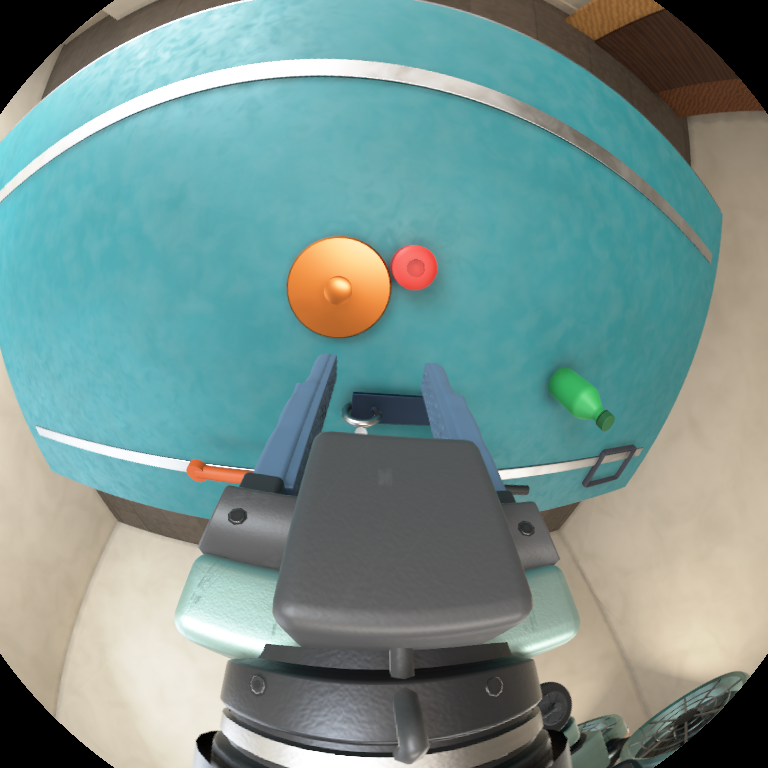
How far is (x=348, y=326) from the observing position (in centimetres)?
38.7

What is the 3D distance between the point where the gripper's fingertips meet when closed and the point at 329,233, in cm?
25.8

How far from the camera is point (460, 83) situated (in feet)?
0.737

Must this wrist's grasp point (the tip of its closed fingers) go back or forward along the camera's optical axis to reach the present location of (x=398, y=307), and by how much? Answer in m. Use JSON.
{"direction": "forward", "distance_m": 0.222}

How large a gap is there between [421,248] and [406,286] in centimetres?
5.4

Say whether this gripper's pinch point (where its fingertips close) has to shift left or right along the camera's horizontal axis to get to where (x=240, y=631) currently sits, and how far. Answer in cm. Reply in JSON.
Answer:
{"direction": "left", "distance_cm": 2.2}

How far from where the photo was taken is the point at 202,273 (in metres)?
0.327

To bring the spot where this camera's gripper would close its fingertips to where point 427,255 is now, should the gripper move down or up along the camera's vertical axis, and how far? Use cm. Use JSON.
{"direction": "up", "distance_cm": 15.7}

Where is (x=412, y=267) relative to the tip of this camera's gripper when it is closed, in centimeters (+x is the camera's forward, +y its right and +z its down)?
(17.5, 3.9, -14.3)

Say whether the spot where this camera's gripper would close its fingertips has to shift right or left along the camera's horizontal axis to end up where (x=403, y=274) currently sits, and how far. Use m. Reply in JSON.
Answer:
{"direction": "right", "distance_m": 0.027}

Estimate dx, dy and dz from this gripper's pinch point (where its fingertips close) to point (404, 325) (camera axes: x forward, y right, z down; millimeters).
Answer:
(235, 32, -77)

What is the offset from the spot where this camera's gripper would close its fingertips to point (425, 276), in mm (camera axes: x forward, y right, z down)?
(179, 56, -132)

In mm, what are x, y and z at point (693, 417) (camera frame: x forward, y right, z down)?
(1196, 2340, 253)

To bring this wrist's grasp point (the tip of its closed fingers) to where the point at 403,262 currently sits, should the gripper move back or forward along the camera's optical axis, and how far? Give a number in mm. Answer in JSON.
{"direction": "forward", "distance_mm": 167}

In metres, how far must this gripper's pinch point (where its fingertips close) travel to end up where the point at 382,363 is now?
0.261

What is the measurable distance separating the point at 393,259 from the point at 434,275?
58mm

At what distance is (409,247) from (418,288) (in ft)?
0.184

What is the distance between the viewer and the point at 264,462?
0.081 metres

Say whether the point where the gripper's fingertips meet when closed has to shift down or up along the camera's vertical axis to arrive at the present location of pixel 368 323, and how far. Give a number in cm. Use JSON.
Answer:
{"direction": "up", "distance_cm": 7.7}

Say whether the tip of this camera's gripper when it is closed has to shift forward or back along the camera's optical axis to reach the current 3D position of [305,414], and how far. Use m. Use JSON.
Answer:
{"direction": "back", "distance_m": 0.062}
